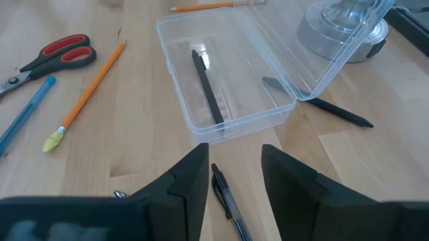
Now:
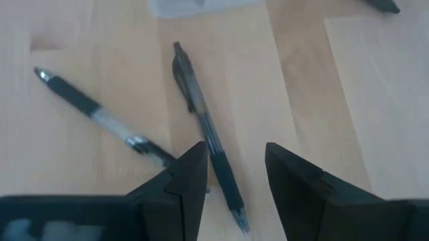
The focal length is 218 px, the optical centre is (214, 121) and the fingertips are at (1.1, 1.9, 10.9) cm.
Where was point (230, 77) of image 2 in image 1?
[255, 187]
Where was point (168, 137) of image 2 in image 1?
[212, 240]
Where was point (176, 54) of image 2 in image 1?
[214, 172]
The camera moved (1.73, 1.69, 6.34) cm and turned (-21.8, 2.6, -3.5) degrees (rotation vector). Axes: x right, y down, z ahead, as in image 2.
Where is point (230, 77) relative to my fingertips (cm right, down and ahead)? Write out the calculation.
In image 1: (255, 187)
Lens distortion: small
Without the rotation = (255, 187) rotated by (21.8, -2.6, 3.5) degrees = (242, 104)
Disparity in y = 104 - 77 = 27 px
Pixels from centre = 104 - 121 = -17 px
Depth = (focal length * move down - pixels from centre * move ahead) / disparity = (218 * 1.69 - (-17) * 6.34) / 27 = (368.42 - (-107.78)) / 27 = 476.2 / 27 = 17.6 cm
Right of the camera = (x - centre x) * depth / focal length = (230 - 214) * 17.6 / 218 = 1.3 cm
Down from the camera = (y - centre y) * depth / focal length = (77 - 121) * 17.6 / 218 = -3.6 cm
From the fingertips = (right, down, depth) - fingertips = (1.3, -3.6, 17.6) - (1.1, 1.9, 10.9) = (0.2, -5.5, 6.7) cm
Is that point where the fingertips would close? no
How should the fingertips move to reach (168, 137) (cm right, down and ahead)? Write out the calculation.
In image 1: (212, 240)
Lens distortion: small
Without the rotation = (212, 240) rotated by (21.8, -2.6, 3.5) degrees = (199, 147)
Disparity in x = 199 - 168 = 31 px
Pixels from centre = 199 - 214 = -15 px
Depth = (focal length * move right - pixels from centre * move ahead) / disparity = (218 * 1.73 - (-15) * 6.34) / 31 = (377.14 - (-95.1)) / 31 = 472.24 / 31 = 15.2 cm
Right of the camera = (x - centre x) * depth / focal length = (168 - 214) * 15.2 / 218 = -3.2 cm
Down from the camera = (y - centre y) * depth / focal length = (137 - 121) * 15.2 / 218 = 1.1 cm
From the fingertips = (right, down, depth) - fingertips = (-3.2, 1.1, 15.2) - (1.1, 1.9, 10.9) = (-4.3, -0.8, 4.3) cm
Is that point where the fingertips would close? no
